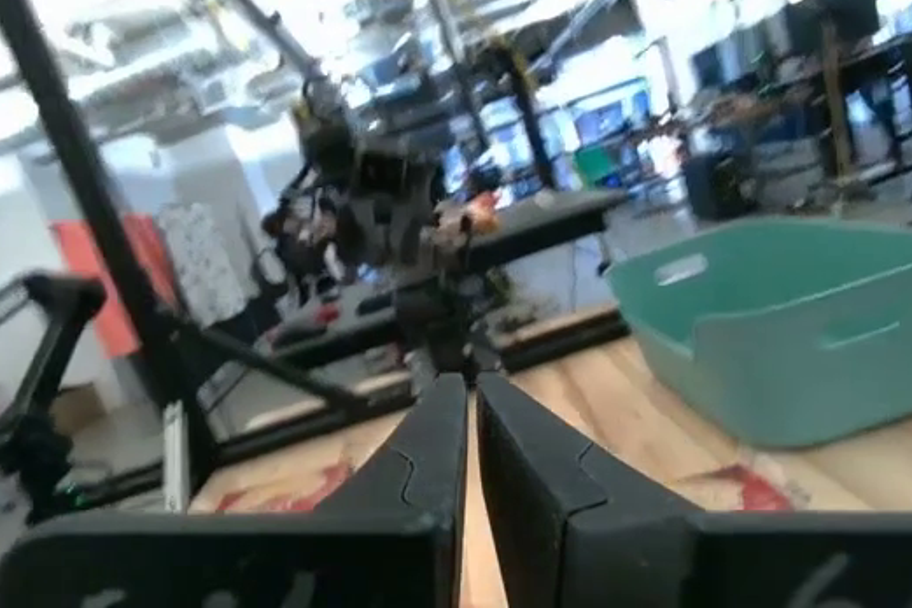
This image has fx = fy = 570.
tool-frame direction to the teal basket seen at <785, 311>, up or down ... Down.
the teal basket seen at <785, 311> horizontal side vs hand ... Right.
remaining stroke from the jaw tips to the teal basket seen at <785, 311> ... 10.0 inches.
